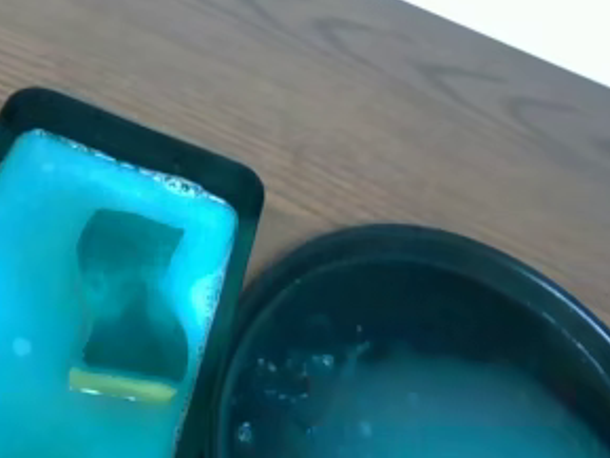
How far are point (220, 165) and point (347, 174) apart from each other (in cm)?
13.5

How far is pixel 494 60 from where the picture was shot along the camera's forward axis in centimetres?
76.1

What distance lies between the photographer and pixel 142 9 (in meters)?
0.60

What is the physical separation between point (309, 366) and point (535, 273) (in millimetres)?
218

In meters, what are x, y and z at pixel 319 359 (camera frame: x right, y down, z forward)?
(0.008, 0.088, 0.465)

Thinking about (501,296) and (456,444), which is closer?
(456,444)

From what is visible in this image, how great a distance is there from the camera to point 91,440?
36.8 cm

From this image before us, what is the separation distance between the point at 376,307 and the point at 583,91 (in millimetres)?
417

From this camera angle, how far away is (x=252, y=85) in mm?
599

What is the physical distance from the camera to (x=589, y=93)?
0.79 m

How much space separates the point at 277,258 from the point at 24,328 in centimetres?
19.0

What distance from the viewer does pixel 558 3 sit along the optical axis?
750 mm

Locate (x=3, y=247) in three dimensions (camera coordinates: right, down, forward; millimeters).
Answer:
(-192, 11, 411)

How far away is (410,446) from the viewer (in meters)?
0.46

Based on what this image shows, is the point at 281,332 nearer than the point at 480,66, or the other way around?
the point at 281,332

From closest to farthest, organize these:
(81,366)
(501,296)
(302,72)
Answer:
(81,366)
(501,296)
(302,72)

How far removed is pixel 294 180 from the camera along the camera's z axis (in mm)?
555

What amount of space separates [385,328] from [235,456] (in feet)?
0.50

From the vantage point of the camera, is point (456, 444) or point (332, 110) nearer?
point (456, 444)

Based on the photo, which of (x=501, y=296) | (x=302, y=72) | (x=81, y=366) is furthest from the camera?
(x=302, y=72)

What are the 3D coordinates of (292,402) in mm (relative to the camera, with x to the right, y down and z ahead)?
(-9, 110, 438)

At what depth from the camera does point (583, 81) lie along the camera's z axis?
2.627 feet

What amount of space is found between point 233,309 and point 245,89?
8.71 inches
